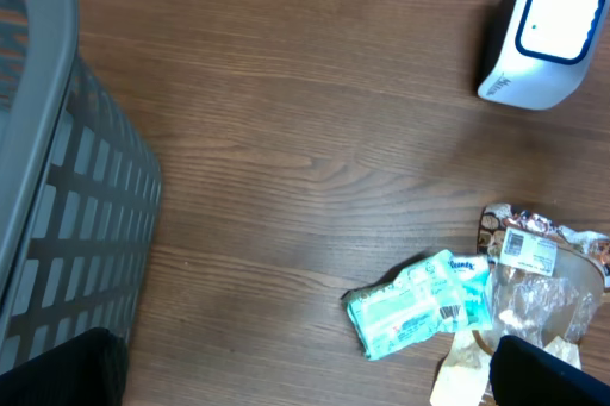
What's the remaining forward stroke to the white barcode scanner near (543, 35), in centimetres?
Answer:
34.5 cm
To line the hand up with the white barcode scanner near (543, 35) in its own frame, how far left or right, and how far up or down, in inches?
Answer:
Right by 9.2 in, then up by 2.6 in
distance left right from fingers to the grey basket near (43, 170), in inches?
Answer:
Left by 4.2 in
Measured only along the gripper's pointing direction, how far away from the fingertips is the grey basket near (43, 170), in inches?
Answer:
3.0 in
